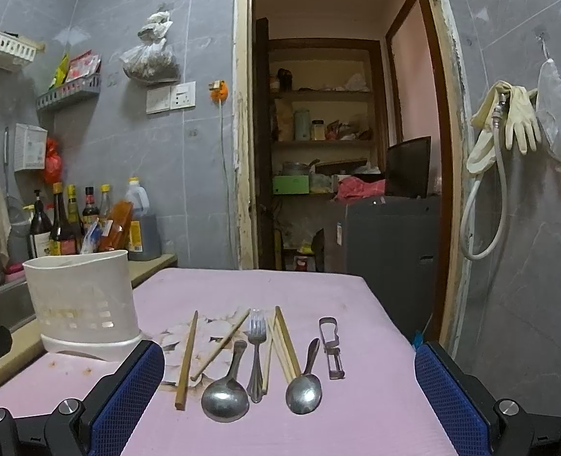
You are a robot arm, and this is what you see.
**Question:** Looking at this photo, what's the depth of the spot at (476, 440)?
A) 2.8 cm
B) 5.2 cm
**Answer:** B) 5.2 cm

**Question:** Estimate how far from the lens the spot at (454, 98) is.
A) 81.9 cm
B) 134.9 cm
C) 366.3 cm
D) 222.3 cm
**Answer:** A) 81.9 cm

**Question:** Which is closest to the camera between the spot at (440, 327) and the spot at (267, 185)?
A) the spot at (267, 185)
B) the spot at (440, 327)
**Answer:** B) the spot at (440, 327)

